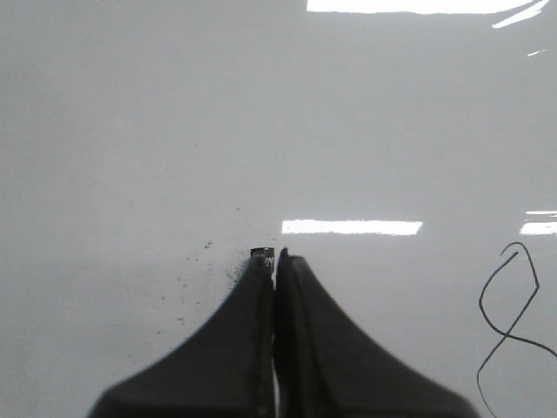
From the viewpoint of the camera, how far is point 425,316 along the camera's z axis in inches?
15.27

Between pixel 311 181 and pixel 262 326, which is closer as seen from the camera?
pixel 262 326

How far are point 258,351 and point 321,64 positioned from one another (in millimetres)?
366

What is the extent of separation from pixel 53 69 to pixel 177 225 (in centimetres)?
18.2

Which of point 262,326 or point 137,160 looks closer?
point 262,326

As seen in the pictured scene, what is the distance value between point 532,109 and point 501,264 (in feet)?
0.496

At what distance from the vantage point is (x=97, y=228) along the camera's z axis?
37.8 centimetres

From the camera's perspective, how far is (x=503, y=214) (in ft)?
1.314

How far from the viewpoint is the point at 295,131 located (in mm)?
398

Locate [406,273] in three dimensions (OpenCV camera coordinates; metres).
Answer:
(0.116, 0.077, 0.391)

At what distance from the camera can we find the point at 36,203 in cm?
37.7

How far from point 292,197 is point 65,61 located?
0.791 ft

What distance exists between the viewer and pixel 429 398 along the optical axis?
0.057m

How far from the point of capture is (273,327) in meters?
0.100

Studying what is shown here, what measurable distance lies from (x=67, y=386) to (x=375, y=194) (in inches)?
12.41

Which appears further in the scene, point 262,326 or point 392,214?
point 392,214

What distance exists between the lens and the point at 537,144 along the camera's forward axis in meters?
0.409

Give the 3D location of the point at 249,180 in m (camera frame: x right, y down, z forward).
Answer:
(-0.027, -0.008, 0.391)

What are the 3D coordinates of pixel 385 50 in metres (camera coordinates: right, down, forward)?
(0.101, -0.132, 0.410)

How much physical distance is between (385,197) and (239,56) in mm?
190

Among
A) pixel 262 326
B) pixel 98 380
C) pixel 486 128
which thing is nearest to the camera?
pixel 262 326

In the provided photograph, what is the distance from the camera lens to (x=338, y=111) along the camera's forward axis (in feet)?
1.319

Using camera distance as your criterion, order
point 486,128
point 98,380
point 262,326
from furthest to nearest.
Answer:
point 486,128
point 98,380
point 262,326
